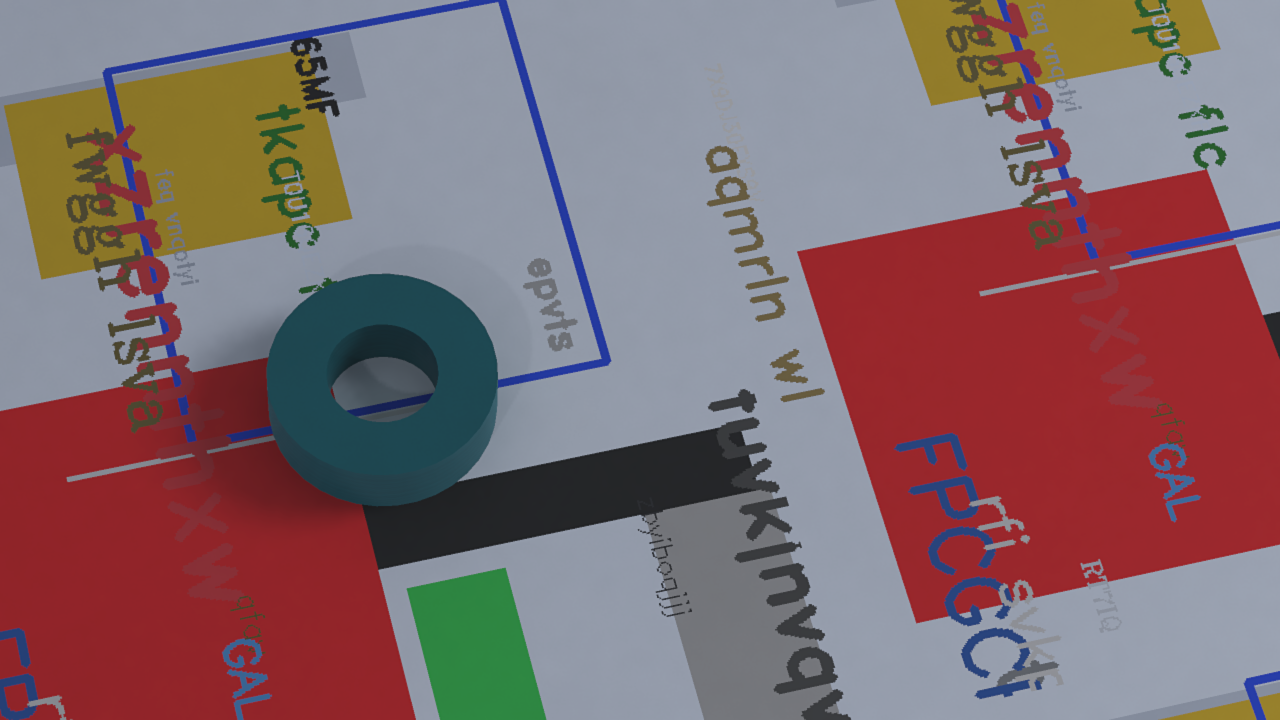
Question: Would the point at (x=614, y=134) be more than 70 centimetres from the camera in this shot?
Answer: Yes.

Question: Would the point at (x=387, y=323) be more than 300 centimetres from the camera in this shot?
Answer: No.

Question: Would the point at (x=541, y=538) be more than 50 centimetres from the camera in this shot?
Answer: Yes.

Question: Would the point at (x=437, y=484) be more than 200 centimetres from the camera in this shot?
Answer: No.

